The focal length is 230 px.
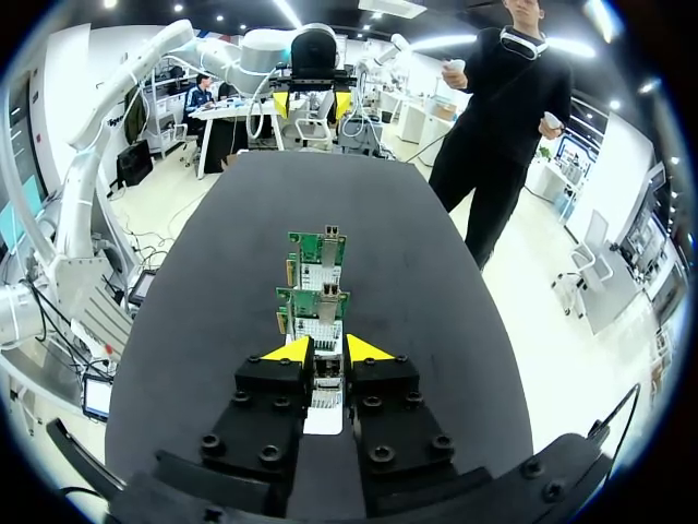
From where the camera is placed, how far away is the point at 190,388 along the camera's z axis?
0.233 metres

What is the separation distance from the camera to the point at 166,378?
0.232m

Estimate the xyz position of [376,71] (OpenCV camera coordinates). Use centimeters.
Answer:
(41.5, -187.0, 177.9)

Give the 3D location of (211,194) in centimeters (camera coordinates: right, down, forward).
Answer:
(-34.6, -16.6, 55.9)

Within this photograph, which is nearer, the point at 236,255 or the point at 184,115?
the point at 236,255

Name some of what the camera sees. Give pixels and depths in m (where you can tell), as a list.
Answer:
- module (324, 371)
- boards (313, 307): 0.210 m

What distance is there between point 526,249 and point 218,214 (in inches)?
103.61

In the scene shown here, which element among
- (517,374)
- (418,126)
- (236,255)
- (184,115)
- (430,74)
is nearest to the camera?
(517,374)

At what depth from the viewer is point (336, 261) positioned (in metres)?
0.270

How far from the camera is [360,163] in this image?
74.4 cm

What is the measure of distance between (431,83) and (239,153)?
6003mm

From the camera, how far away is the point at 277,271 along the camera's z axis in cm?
39.7

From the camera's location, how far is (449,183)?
0.964 m

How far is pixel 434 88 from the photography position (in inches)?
168.22

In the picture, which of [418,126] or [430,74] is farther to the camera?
[430,74]

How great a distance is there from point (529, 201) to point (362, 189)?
3835 mm

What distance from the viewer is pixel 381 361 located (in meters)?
0.093

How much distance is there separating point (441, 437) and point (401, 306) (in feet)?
1.057
